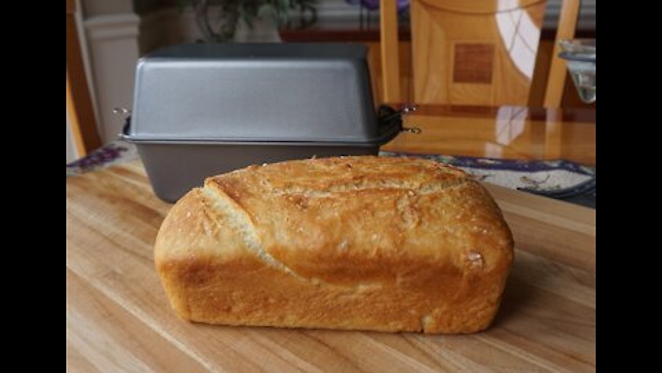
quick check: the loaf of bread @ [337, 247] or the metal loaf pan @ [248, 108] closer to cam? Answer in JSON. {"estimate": "loaf of bread"}
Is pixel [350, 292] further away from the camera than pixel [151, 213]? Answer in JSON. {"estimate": false}
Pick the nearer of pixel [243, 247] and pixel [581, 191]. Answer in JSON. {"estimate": "pixel [243, 247]"}
